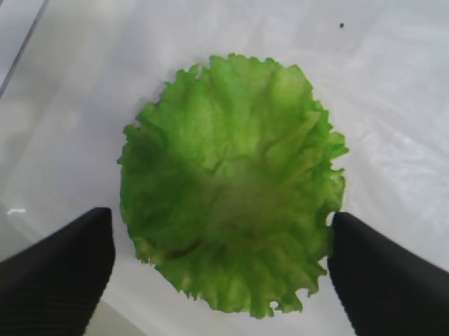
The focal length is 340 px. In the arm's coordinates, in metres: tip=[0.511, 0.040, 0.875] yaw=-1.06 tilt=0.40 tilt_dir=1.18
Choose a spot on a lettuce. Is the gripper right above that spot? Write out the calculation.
Lettuce: pixel (231, 187)
Spot straight below the gripper: (245, 205)
Gap right in the picture ~ -0.007 m
Gap up in the picture ~ 0.008 m
Picture right, in the arm's axes = (cos(yaw), sin(yaw)) = (cos(-1.06), sin(-1.06)) = (0.489, -0.872)
Picture up, in the arm's axes = (-sin(yaw), cos(yaw)) = (0.872, 0.489)
Move = gap right * picture right + gap up * picture up = -0.007 * (0.489, -0.872) + 0.008 * (0.872, 0.489) = (0.004, 0.010) m
Target = tip + move = (0.511, 0.040) + (0.004, 0.010) = (0.515, 0.050) m
Distance to move = sqrt(0.004**2 + 0.010**2) = 0.011 m
Lined up (within 0.02 m)? 0.011 < 0.02, so yes
